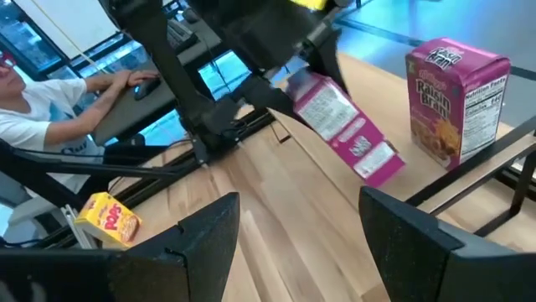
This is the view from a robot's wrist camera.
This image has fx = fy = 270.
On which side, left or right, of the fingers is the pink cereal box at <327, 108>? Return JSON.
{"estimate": "right"}
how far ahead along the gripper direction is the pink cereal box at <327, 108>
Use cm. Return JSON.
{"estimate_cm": 14.7}
